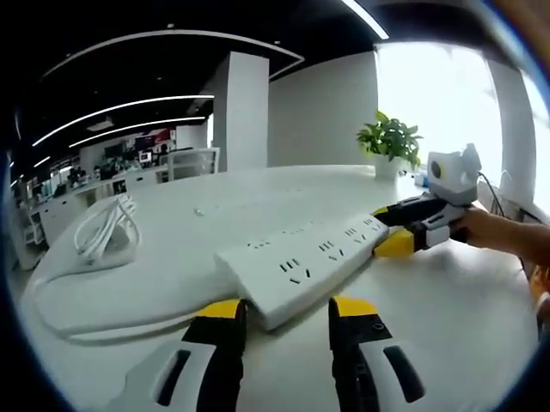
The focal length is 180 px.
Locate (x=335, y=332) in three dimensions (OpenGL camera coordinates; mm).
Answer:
(26, -58, -75)

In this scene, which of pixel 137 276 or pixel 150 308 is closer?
pixel 150 308

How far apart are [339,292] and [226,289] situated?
10.0cm

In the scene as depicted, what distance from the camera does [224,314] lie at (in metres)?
0.087

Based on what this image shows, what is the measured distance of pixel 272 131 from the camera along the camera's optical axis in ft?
11.532

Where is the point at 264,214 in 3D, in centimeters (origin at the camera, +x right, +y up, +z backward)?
(-3.6, 0.5, -32.5)

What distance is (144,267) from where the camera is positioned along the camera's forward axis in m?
0.161

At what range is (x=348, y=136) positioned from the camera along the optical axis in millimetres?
2308

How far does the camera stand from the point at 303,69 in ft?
8.158

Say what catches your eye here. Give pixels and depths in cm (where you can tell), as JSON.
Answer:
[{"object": "white desk", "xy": [481, 309]}, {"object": "power strip", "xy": [301, 262], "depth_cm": 13.8}]

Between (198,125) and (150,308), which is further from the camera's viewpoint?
(198,125)

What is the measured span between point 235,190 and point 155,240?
0.302 meters

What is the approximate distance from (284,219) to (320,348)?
0.228 metres

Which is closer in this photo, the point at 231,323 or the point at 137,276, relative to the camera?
the point at 231,323

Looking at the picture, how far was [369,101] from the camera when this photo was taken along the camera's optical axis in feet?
6.197

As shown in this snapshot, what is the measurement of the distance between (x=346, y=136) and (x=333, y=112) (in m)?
0.464

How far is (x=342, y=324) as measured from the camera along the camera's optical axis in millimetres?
75

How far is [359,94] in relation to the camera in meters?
1.957
